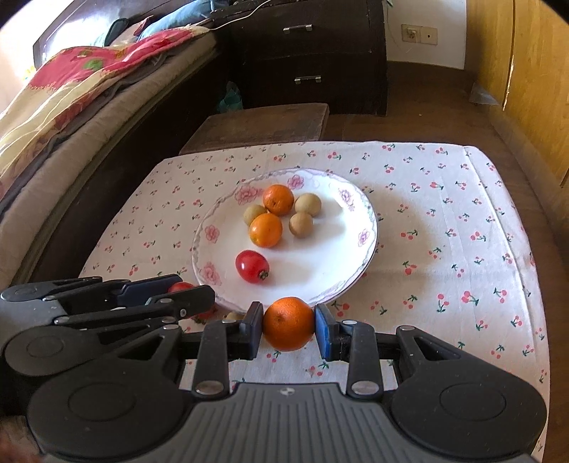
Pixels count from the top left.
Of the two, the point at column 403, row 332 and the point at column 120, row 68, the one nearest the camera is the point at column 403, row 332.
Along the camera's viewing axis, the point at column 205, row 47 is 0.65 m out.
Of the point at column 349, row 92 and the point at column 473, row 268, the lower depth value goes to the point at column 473, row 268.
Measured from the camera, the point at column 316, row 245 is 0.27 m away.
